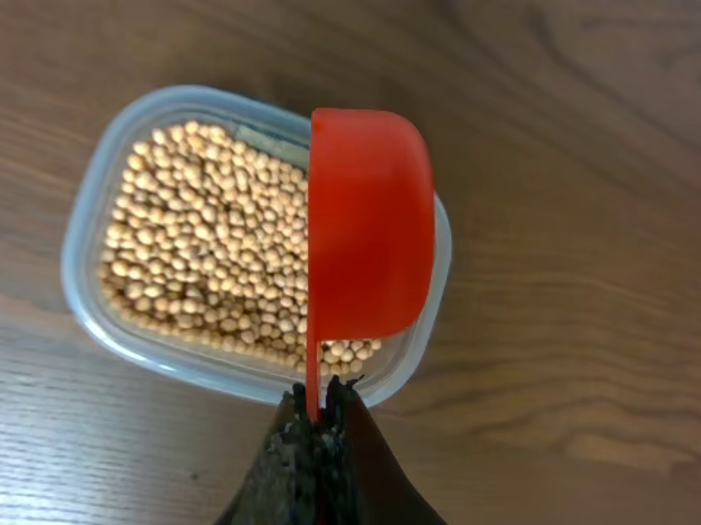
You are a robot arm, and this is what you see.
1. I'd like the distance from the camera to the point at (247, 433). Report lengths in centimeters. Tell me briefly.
Roughly 26.9 cm.
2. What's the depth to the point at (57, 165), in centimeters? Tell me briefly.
Depth: 22.9 cm.
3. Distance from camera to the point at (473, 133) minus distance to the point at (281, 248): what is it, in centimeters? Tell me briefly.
The gap is 8.8 cm.
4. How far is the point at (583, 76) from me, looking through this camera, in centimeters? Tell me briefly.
That's 34.3 cm.
